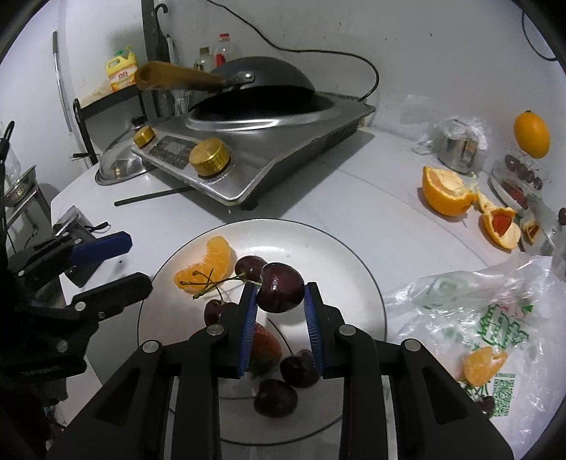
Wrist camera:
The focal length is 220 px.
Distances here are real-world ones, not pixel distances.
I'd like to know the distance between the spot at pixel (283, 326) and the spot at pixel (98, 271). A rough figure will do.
roughly 24 centimetres
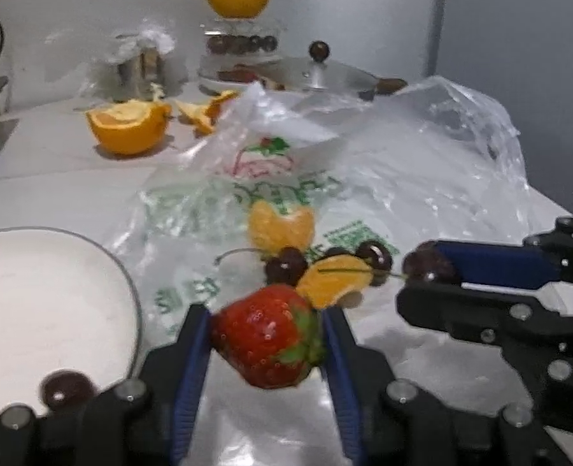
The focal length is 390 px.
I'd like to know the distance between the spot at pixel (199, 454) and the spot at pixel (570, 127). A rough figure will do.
roughly 63 centimetres
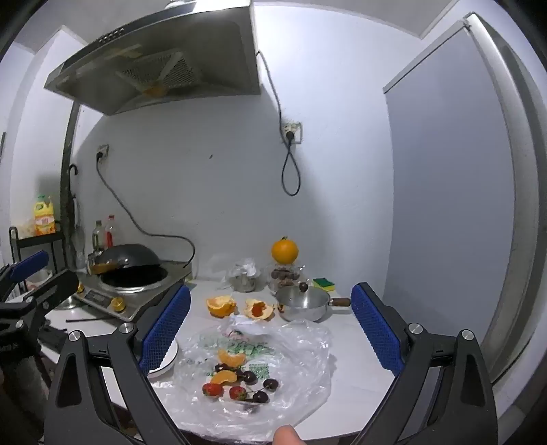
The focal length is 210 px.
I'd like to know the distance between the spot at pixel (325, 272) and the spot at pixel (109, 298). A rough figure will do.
roughly 82 centimetres
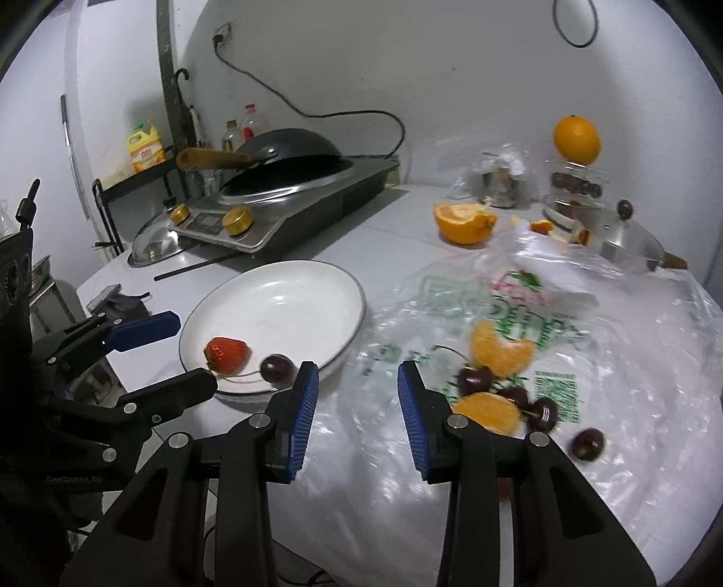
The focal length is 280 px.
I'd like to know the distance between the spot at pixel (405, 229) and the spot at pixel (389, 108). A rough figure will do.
roughly 37 centimetres
